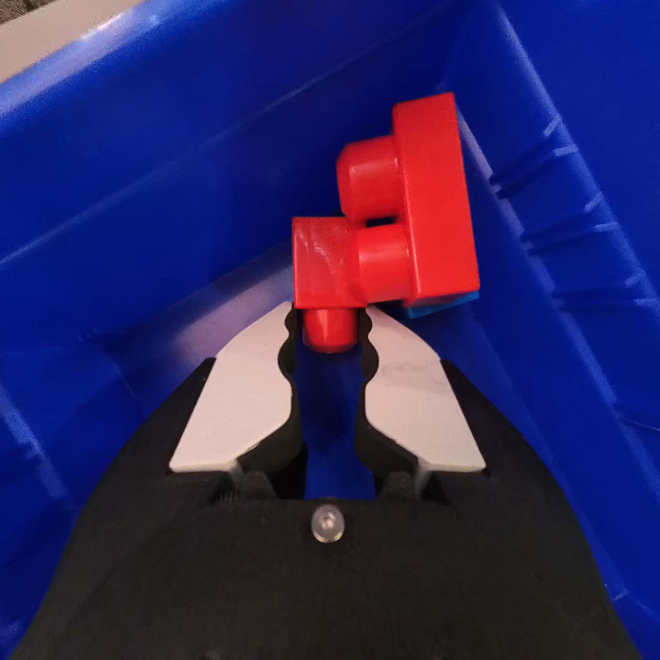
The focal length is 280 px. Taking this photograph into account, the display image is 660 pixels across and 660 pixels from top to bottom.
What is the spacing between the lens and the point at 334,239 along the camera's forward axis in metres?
0.116

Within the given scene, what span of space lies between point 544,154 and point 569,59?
20 millimetres

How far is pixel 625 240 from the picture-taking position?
73mm

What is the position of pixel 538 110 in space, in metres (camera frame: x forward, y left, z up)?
(0.075, -0.057, 0.060)

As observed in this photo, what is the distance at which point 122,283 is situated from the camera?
0.365ft

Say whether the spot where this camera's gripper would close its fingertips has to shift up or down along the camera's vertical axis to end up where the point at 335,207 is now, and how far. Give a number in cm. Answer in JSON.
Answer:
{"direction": "up", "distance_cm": 5.1}

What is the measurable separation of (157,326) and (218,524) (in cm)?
13.1

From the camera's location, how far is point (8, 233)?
0.223 feet

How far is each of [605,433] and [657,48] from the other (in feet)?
0.399

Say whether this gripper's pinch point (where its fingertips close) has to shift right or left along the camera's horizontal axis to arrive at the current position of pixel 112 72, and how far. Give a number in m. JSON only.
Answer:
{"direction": "left", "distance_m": 0.040}

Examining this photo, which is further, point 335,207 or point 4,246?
point 335,207

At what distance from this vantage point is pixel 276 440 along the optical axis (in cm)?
6.8

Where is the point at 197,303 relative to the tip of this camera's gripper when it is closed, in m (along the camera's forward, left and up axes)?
(0.007, 0.071, 0.004)

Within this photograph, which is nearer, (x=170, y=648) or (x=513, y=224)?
(x=170, y=648)

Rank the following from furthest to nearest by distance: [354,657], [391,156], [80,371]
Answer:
1. [80,371]
2. [391,156]
3. [354,657]

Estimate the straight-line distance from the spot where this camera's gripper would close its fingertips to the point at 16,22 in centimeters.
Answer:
22.6

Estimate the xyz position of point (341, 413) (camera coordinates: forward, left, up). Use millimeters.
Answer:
(152, -6, -46)

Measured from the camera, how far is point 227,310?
150 millimetres

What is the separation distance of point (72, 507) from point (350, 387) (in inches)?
4.84

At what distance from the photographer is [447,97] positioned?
84 mm

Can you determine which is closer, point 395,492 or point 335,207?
point 395,492

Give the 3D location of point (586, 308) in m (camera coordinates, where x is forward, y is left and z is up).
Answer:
(0.091, -0.085, 0.007)

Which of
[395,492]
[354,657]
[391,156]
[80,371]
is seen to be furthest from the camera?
[80,371]

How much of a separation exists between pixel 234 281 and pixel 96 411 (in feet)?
0.288

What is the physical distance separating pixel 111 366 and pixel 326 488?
13.3cm

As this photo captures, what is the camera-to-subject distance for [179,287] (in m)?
0.137

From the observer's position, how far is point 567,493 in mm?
153
